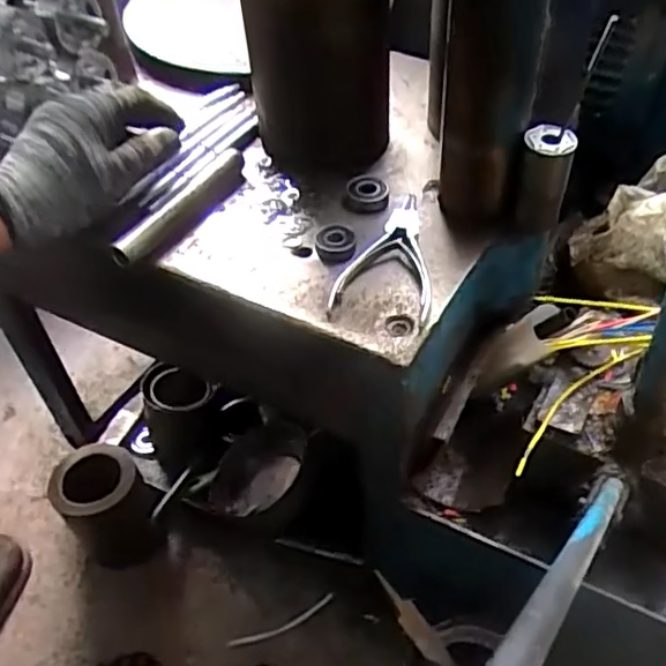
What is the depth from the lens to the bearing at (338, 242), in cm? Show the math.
Edges: (314, 245), (356, 245)
Actual span parallel to the image plane ≈ 3.1 cm
Span in pixels = 356 − 314 = 42 px
Focal length ≈ 700 px
Distance = focal length × actual span / span in pixels = 700 × 3.1 / 42 = 51.7 cm
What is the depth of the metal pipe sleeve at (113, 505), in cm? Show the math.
Edges: (77, 449), (144, 561)
Actual span parallel to the image plane ≈ 14.9 cm
Span in pixels = √((144 − 77)² + (561 − 449)²) = 131 px
Distance = focal length × actual span / span in pixels = 700 × 14.9 / 131 = 79.6 cm
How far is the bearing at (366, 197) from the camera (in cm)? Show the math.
Edges: (343, 195), (389, 195)
Actual span parallel to the image plane ≈ 3.8 cm
Span in pixels = 389 − 343 = 46 px
Distance = focal length × actual span / span in pixels = 700 × 3.8 / 46 = 57.8 cm
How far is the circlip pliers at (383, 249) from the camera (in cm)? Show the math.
Edges: (417, 202), (417, 326)
Actual span parallel to the image plane ≈ 9.3 cm
Span in pixels = 326 − 202 = 124 px
Distance = focal length × actual span / span in pixels = 700 × 9.3 / 124 = 52.5 cm
